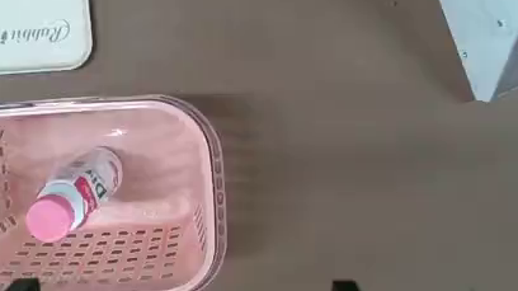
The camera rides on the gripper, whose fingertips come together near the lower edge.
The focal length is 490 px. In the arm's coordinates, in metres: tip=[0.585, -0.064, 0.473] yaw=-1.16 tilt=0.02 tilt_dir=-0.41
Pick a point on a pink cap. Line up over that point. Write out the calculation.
Pink cap: pixel (47, 220)
Going straight down, the gripper lands at: (207, 146)
Error right in the picture ≈ -0.140 m
Error up in the picture ≈ -0.061 m
Picture right, in the arm's axes = (cos(yaw), sin(yaw)) = (cos(-1.16), sin(-1.16)) = (0.399, -0.917)
Picture up, in the arm's axes = (-sin(yaw), cos(yaw)) = (0.917, 0.399)
Move = error right × picture right + error up × picture up = -0.140 × (0.399, -0.917) + (-0.061) × (0.917, 0.399) = (-0.112, 0.104) m
Goal = tip + move = (0.585, -0.064) + (-0.112, 0.104) = (0.473, 0.040) m
Length of the move = √((-0.112)² + 0.104²) = 0.153 m
Lined up before moving (within 0.02 m)? 0.153 ≥ 0.02, so no
